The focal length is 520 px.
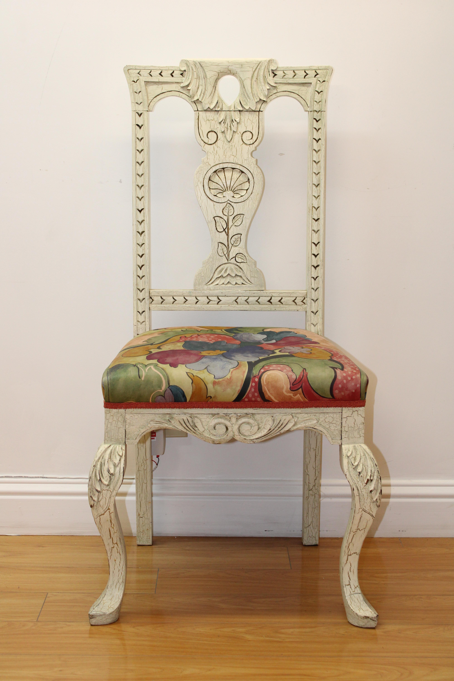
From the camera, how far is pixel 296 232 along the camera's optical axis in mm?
1455

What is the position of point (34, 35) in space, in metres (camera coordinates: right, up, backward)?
(-0.52, 0.82, -1.38)

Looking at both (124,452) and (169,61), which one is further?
(169,61)

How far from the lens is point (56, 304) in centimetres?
147

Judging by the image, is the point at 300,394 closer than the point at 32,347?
Yes

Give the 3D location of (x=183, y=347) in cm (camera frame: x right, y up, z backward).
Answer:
(-9, -1, -105)

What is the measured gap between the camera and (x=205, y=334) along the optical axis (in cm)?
118

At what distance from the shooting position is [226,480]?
1506mm

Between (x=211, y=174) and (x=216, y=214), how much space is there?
0.10m

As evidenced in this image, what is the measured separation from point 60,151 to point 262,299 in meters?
0.69

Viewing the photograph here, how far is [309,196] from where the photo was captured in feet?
4.35

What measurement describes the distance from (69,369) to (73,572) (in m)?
0.54

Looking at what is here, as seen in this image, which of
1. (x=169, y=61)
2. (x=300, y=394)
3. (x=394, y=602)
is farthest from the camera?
(x=169, y=61)

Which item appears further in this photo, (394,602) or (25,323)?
(25,323)

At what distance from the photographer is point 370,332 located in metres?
1.49

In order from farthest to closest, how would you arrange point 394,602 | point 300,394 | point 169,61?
point 169,61 → point 394,602 → point 300,394

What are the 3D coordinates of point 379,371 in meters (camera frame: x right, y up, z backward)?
(0.44, -0.09, -1.50)

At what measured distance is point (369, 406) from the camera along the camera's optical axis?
1511mm

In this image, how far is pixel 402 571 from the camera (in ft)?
4.30

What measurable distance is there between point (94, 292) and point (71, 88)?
553 mm

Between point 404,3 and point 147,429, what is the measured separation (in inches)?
51.2

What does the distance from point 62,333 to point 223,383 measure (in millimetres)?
710

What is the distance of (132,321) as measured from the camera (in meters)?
1.45
